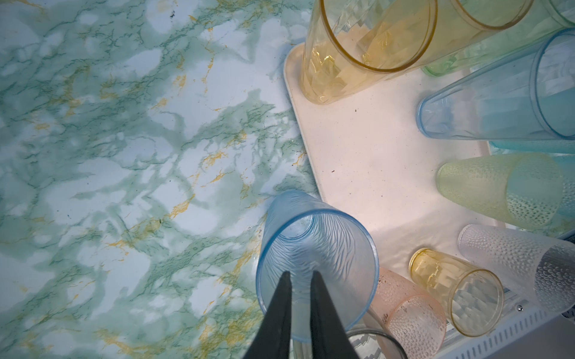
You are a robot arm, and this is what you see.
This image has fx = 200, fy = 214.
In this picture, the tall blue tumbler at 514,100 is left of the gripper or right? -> right
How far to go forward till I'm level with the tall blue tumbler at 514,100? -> 116 millimetres
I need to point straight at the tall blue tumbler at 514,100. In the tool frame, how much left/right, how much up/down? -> right: 187 millimetres; up: 59 millimetres
